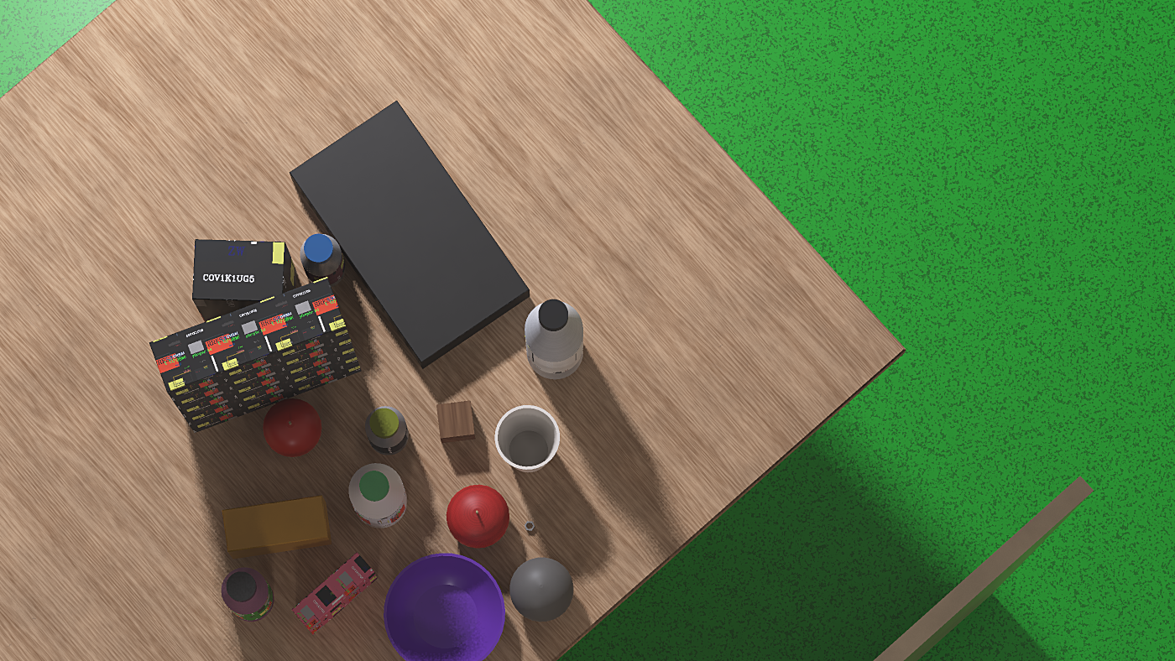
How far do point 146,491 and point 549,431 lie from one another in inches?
16.94

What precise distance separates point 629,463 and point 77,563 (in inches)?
23.16

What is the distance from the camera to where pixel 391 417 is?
4095 millimetres

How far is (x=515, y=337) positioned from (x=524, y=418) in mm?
109

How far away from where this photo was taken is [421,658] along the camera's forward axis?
412.6cm

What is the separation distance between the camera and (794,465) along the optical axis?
16.375ft

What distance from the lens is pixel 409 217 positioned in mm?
4181

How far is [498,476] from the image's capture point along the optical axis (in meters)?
4.179

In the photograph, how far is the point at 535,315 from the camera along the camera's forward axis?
13.257ft

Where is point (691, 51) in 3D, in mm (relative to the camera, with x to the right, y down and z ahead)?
(134, -357, 5081)

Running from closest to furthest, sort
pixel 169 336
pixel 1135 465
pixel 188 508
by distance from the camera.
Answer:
1. pixel 169 336
2. pixel 188 508
3. pixel 1135 465

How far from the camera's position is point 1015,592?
195.44 inches

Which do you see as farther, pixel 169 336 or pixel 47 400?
pixel 47 400

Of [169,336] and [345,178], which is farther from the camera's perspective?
[345,178]

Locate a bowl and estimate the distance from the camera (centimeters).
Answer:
(444, 610), 415.1 centimeters

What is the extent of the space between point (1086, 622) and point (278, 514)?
4.209 feet

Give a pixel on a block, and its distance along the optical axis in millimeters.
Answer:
[276,527], 4102 millimeters

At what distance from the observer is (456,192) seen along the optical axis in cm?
418.6

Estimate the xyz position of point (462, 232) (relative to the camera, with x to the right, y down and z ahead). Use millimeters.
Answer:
(-131, -103, 4178)
